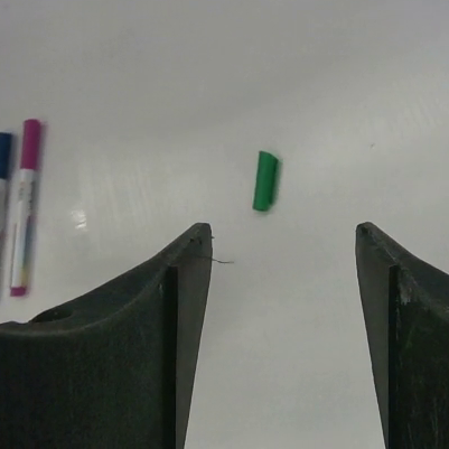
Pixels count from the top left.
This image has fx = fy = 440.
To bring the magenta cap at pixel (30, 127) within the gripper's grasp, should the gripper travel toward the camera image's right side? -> no
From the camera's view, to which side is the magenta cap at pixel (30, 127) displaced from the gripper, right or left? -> left
